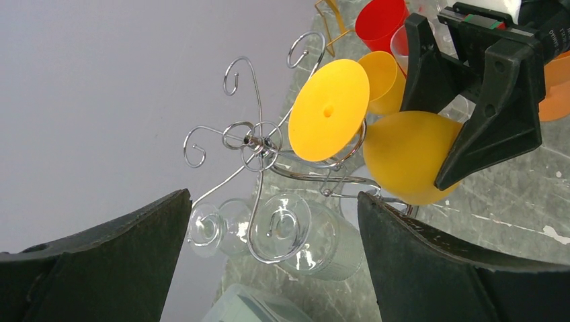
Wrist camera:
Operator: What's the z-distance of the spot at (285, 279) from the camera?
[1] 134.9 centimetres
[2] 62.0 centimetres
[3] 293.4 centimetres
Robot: [2]
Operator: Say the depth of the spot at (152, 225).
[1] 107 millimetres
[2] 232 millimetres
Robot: [1]
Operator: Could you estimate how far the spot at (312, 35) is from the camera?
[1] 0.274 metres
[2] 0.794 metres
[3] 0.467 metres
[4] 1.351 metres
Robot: [2]
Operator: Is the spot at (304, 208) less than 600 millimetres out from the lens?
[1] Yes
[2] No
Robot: [1]
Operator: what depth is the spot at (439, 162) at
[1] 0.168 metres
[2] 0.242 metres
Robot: [2]
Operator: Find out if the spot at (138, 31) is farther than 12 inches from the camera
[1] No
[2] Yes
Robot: [2]
